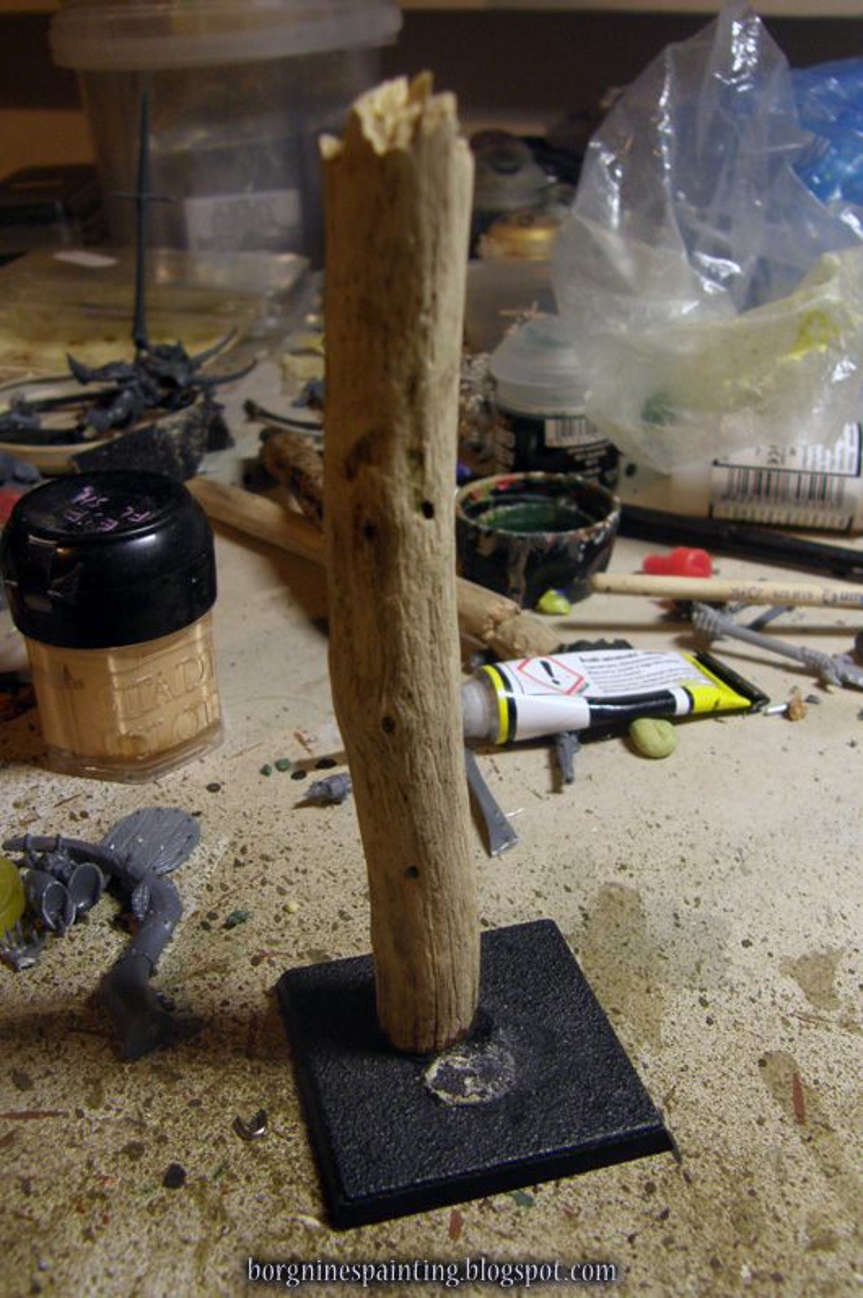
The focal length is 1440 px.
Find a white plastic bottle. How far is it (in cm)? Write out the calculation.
Position in the image: (544, 407)
Opposite edges: (518, 328), (570, 473)
Apparent span = √((570 − 518)² + (473 − 328)²) = 154 px
Real span ≈ 3.9 cm
Distance from the camera = focal length × real span / apparent span = 1440 × 3.9 / 154 = 36.5 cm
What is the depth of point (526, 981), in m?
0.240
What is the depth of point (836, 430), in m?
0.352
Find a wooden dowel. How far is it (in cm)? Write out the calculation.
Position in the image: (403, 539)
Opposite edges: (386, 83), (419, 1052)
Apparent span = √((419 − 386)² + (1052 − 83)²) = 970 px
Real span ≈ 13.2 cm
Distance from the camera = focal length × real span / apparent span = 1440 × 13.2 / 970 = 19.6 cm
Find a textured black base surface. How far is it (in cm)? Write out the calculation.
Position in the image: (479, 1139)
Opposite edges: (303, 1096), (635, 1074)
Apparent span = √((635 − 303)² + (1096 − 1074)²) = 333 px
Real span ≈ 5.2 cm
Distance from the camera = focal length × real span / apparent span = 1440 × 5.2 / 333 = 22.5 cm
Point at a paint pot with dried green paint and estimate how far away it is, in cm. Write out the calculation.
Position in the image: (534, 534)
Opposite edges: (456, 536), (616, 531)
Apparent span = √((616 − 456)² + (536 − 531)²) = 160 px
Real span ≈ 3.8 cm
Distance from the camera = focal length × real span / apparent span = 1440 × 3.8 / 160 = 34.2 cm
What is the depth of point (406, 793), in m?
0.209
